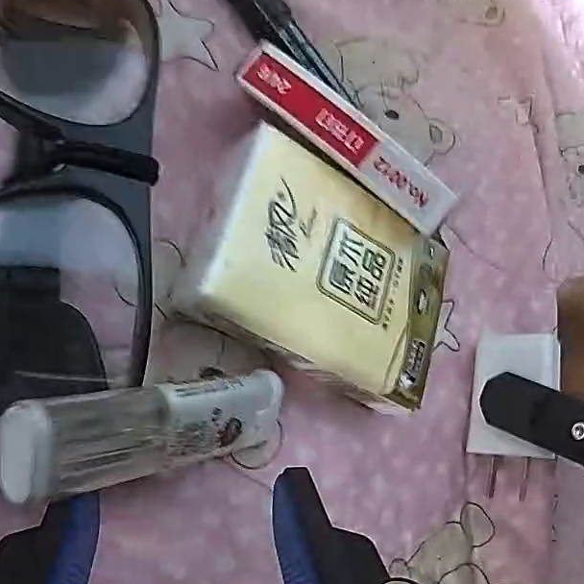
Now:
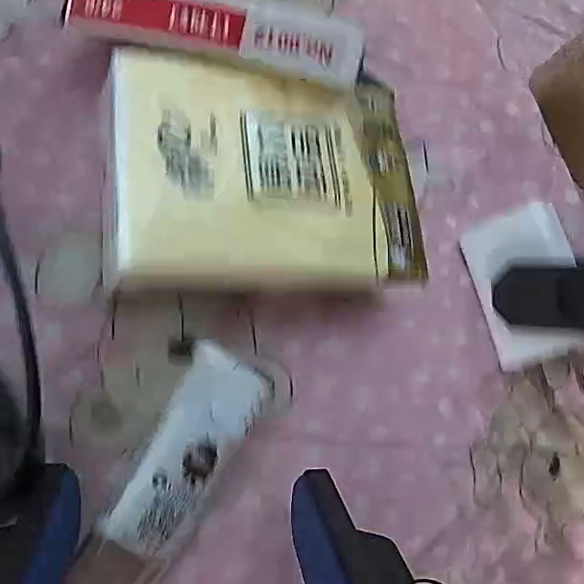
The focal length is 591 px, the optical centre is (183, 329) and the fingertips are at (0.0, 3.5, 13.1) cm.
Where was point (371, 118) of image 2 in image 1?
[428, 265]
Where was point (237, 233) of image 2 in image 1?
[295, 307]
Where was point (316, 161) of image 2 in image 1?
[376, 279]
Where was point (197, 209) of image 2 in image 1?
[276, 277]
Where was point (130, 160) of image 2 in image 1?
[242, 216]
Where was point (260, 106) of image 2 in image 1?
[352, 216]
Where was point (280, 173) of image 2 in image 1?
[347, 276]
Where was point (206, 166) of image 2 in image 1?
[295, 247]
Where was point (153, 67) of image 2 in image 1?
[286, 149]
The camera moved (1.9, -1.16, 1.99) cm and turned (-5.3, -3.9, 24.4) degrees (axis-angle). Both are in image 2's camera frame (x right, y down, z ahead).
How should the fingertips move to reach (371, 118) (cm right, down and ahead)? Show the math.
Match in image 1: (428, 265)
Lens distortion: large, but it has little effect on this depth
Corrected for the turn = (428, 265) rotated by (5.3, 3.9, -24.4) degrees = (418, 98)
Disparity in x = 418 - 371 = 47 px
Pixels from centre = 418 - 183 = 235 px
Depth = (focal length × move right - pixels from centre × move ahead) / disparity = (591 × 1.9 - 235 × 1.99) / 47 = (1122.9 - 467.65) / 47 = 655.25 / 47 = 13.9 cm
Right of the camera ≈ 4.8 cm
Down from the camera ≈ -5.4 cm
Offset = (right, down, depth) - fingertips = (4.8, -5.4, 13.9) - (0.0, 3.5, 13.1) = (4.8, -8.9, 0.8) cm
Between the fingers? no
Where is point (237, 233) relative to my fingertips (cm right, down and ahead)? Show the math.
Match in image 1: (295, 307)
Lens distortion: small
Corrected for the turn = (295, 307) rotated by (5.3, 3.9, -24.4) degrees = (306, 199)
Disparity in x = 306 - 237 = 69 px
Pixels from centre = 306 - 183 = 123 px
Depth = (focal length × move right - pixels from centre × move ahead) / disparity = (591 × 1.9 - 123 × 1.99) / 69 = (1122.9 - 244.77) / 69 = 878.13 / 69 = 12.7 cm
Right of the camera = (x - centre x) × depth / focal length = (237 - 183) × 12.7 / 591 = 1.2 cm
Down from the camera = (y - centre y) × depth / focal length = (233 - 329) × 12.7 / 591 = -2.1 cm
Offset = (right, down, depth) - fingertips = (1.2, -2.1, 12.7) - (0.0, 3.5, 13.1) = (1.2, -5.6, -0.4) cm
Between the fingers? no
